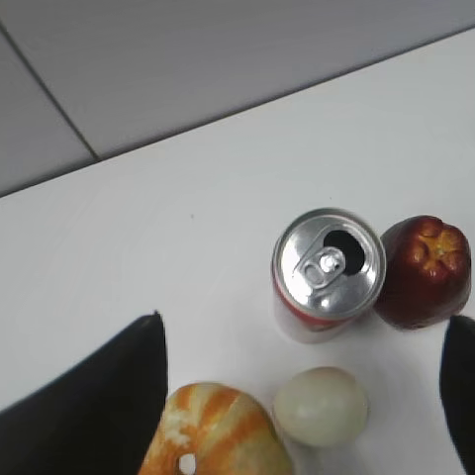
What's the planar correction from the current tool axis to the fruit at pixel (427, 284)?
0.075 meters to the right and 0.062 meters down

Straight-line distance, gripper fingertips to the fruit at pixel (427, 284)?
about 0.183 meters

